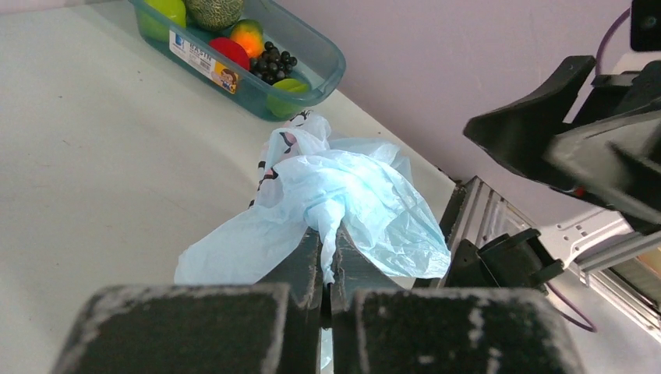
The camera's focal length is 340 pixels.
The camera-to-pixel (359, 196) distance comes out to 0.149 metres.
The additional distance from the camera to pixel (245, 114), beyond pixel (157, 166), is 0.126 metres.
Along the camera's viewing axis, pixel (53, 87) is 0.438 metres out.
